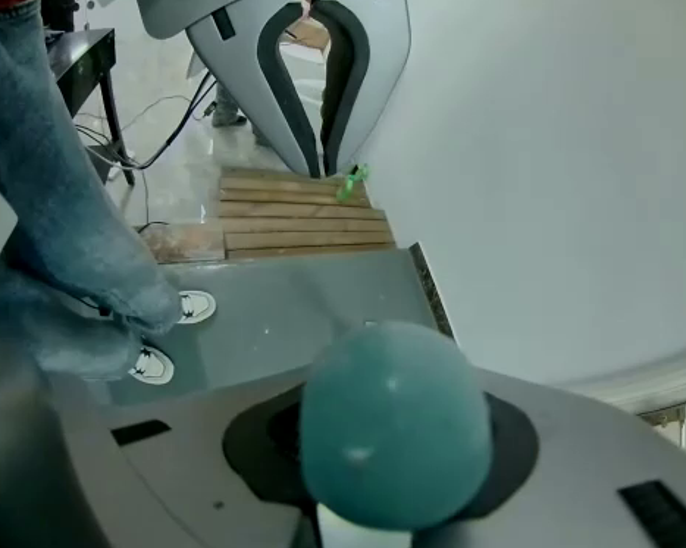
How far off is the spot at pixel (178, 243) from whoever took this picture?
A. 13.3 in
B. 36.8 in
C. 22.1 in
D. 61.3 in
B
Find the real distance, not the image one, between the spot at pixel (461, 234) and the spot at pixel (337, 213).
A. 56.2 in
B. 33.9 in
B
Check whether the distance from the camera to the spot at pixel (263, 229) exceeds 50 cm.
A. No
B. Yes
B
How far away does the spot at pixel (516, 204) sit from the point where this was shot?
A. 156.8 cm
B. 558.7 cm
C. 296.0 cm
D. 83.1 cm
D
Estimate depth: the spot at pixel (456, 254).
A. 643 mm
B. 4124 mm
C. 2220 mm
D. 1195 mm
D
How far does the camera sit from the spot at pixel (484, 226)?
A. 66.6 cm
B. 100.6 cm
B
